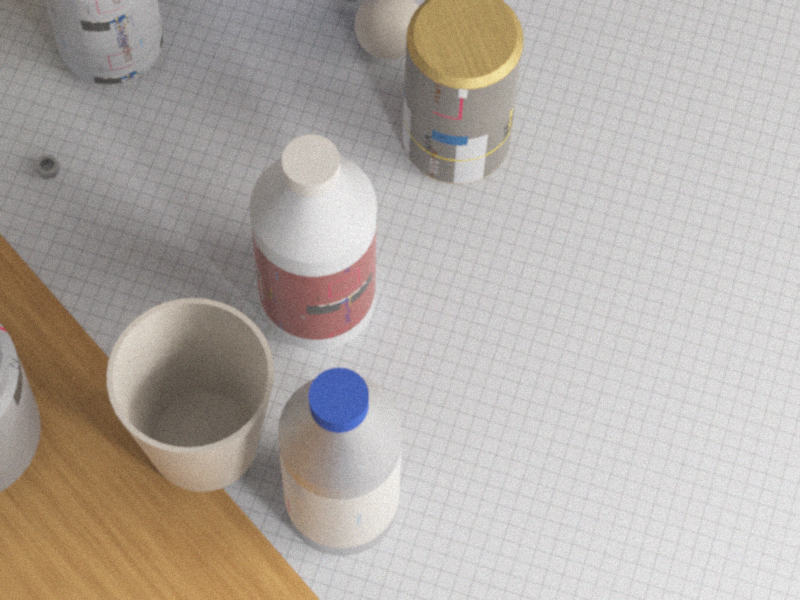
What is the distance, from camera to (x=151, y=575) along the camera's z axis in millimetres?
1150

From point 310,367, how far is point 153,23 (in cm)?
23.3

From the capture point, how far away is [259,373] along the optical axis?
3.695 ft

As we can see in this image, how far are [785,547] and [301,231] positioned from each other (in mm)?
329

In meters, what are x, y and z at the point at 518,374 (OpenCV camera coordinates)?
(0.069, 0.043, 1.205)

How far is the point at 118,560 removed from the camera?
1.153 m

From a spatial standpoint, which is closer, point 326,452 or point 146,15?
point 326,452

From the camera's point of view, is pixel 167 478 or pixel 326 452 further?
pixel 167 478

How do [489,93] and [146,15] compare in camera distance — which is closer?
[489,93]

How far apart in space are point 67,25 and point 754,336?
0.445m

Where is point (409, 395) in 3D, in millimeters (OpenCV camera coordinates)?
(6, 55, 1198)

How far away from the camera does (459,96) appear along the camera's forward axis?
1156mm

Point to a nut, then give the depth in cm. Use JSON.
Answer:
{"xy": [45, 161], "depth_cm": 125.4}

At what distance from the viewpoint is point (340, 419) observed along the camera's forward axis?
1018 mm

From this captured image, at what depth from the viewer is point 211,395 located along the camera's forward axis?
119.0 cm

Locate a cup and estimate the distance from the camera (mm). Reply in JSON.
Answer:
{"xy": [193, 390], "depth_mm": 1188}

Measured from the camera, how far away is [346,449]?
1040mm

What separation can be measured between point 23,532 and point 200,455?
14.0cm

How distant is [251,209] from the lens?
111.2cm
